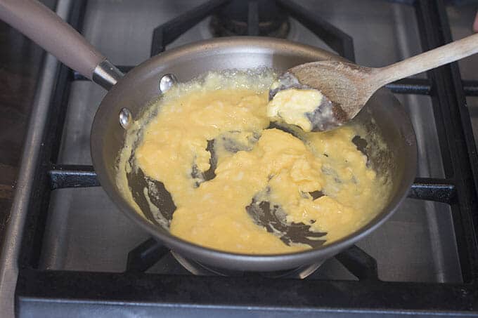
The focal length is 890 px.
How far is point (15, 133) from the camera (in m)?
0.875
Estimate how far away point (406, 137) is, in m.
0.772
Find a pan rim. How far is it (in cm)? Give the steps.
Position in the image: (228, 255)
Edges: (98, 109), (377, 227)
Span in pixels = sqrt((377 - 98)^2 + (227 - 109)^2) = 303 px
Actual span ≈ 23.5 cm
Depth = focal length * actual span / span in pixels = 890 * 23.5 / 303 = 69.0 cm
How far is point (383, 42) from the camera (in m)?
1.007
